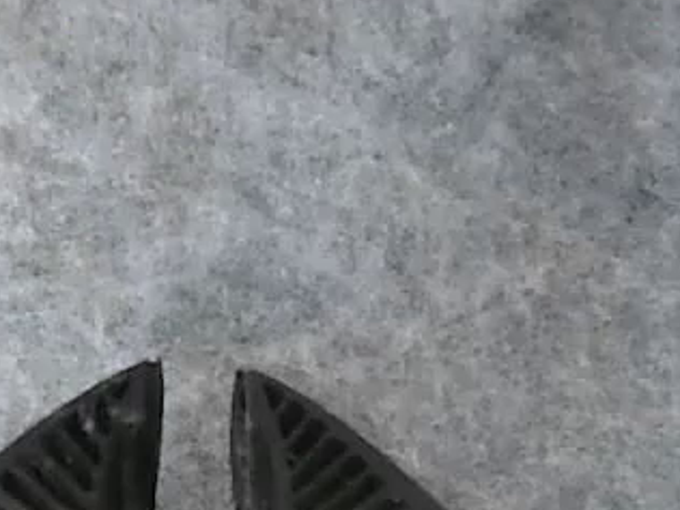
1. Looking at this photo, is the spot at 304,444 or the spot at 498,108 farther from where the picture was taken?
The spot at 498,108.
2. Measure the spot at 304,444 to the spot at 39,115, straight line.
7.3 cm.
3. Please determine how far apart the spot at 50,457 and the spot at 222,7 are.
8.5 cm.
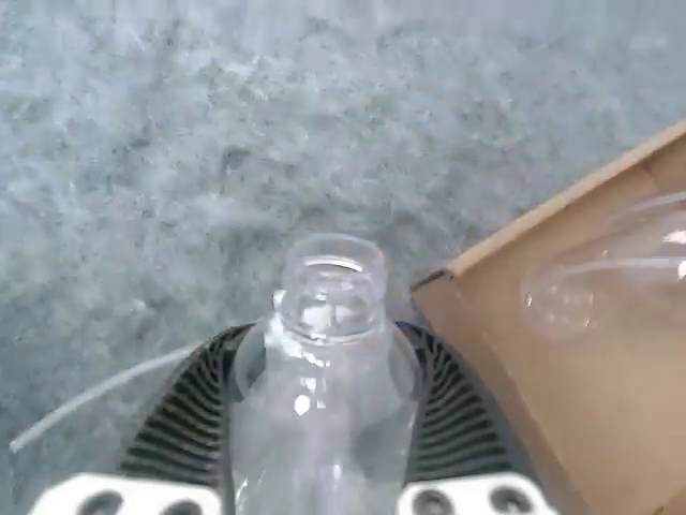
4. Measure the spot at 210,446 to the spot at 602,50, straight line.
39.0 cm.
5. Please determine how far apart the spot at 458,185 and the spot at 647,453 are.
19.1 cm.
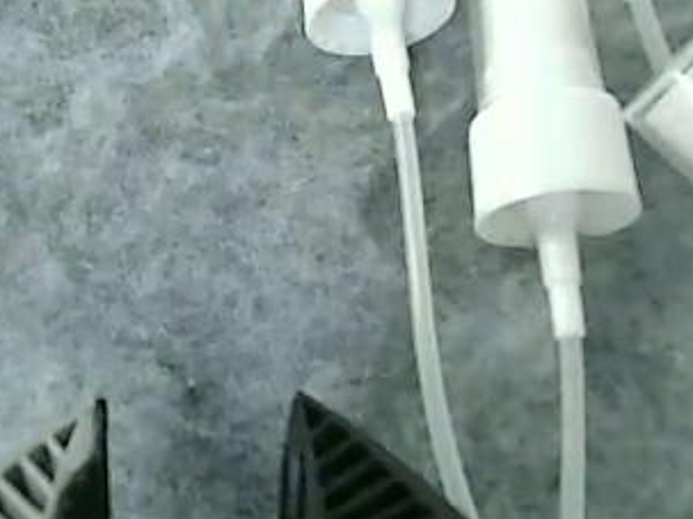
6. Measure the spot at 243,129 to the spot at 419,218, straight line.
3.1 cm.
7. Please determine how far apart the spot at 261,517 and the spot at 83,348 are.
3.6 cm.
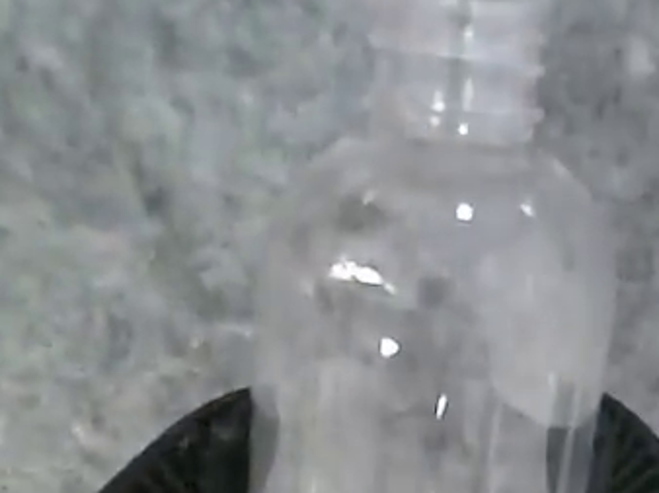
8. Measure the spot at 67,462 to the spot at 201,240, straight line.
4.1 cm.
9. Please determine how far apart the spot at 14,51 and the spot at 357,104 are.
4.5 cm.
